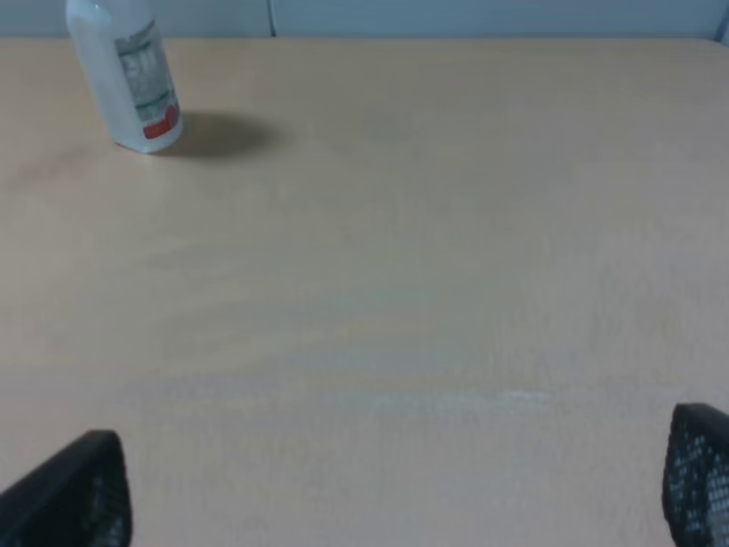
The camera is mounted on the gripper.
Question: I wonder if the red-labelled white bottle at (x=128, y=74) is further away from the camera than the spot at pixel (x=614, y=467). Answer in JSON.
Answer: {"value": true}

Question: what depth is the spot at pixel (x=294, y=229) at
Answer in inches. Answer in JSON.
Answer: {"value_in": 18.9}

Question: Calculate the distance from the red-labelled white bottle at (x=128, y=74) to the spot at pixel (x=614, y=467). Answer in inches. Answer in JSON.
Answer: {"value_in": 15.5}

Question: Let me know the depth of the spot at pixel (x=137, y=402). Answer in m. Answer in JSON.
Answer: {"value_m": 0.391}

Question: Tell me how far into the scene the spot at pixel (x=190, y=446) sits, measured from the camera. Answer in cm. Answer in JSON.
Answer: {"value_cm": 37.4}

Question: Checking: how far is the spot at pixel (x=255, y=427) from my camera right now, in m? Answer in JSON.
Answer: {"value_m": 0.381}

